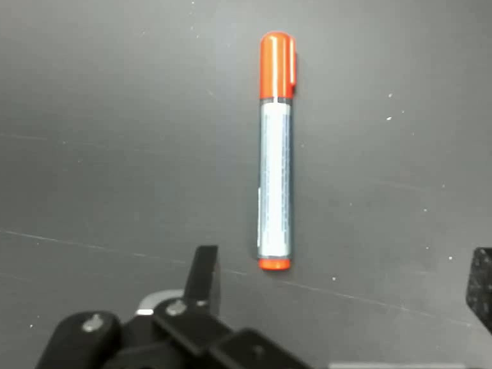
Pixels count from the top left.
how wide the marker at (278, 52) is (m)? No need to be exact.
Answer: 0.02m
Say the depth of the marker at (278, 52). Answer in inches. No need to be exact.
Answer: 10in
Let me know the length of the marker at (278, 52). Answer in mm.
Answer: 132mm
